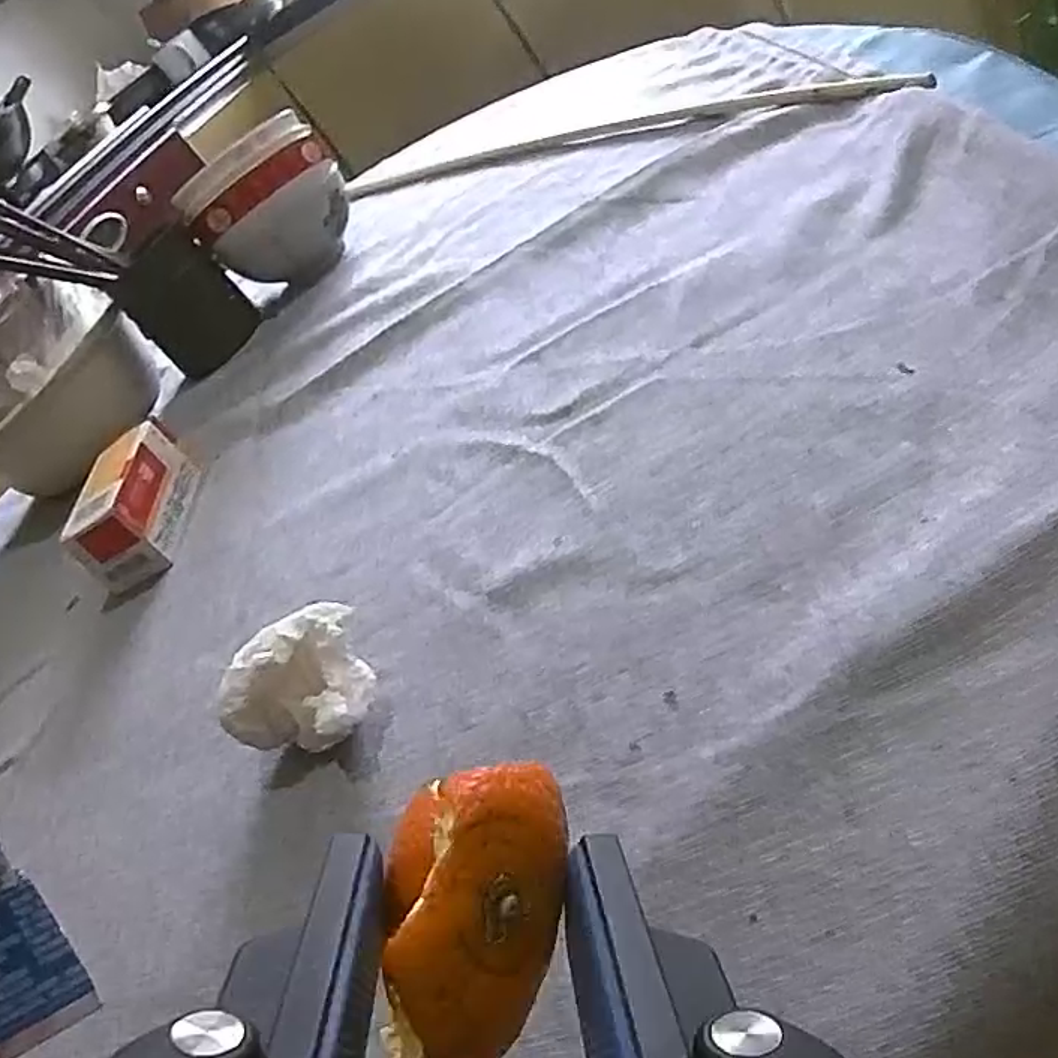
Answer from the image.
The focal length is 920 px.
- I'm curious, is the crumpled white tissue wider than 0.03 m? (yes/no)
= yes
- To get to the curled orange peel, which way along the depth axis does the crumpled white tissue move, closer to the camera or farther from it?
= closer
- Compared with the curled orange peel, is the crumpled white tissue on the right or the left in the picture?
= left
